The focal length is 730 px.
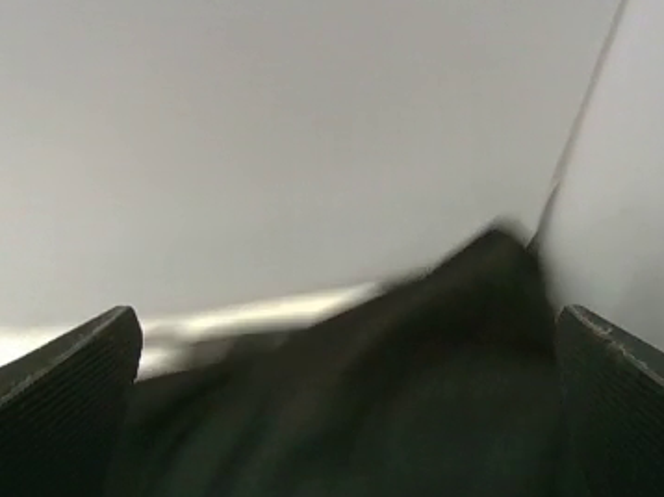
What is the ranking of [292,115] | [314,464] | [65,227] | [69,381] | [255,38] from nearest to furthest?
[69,381], [314,464], [255,38], [292,115], [65,227]

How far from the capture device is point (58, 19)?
0.646 ft

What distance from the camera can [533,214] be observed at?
32.2 cm

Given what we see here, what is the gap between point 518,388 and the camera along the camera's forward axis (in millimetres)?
201

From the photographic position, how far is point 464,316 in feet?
0.704

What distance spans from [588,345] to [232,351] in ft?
0.476

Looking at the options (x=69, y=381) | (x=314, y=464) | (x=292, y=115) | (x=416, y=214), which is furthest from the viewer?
(x=416, y=214)

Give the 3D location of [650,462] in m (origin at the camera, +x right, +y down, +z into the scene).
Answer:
(0.045, 0.030, 0.102)

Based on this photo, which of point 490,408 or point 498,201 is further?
point 498,201

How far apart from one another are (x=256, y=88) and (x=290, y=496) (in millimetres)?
123

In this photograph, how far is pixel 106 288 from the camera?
1.035 feet

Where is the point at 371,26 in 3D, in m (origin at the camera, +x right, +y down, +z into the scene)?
(0.012, -0.066, 0.215)

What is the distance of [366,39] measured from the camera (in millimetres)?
220

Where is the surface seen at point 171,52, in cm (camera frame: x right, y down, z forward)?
(-4.7, -5.7, 21.3)

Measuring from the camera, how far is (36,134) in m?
0.234

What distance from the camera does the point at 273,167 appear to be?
267 mm

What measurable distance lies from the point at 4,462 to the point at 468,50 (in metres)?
0.184

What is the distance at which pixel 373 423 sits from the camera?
0.196 meters

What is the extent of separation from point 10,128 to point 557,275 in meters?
0.234

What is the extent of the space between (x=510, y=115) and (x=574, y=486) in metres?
0.133

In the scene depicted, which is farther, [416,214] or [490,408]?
[416,214]

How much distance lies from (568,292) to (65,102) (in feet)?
0.726

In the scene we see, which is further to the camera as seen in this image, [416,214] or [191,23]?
[416,214]
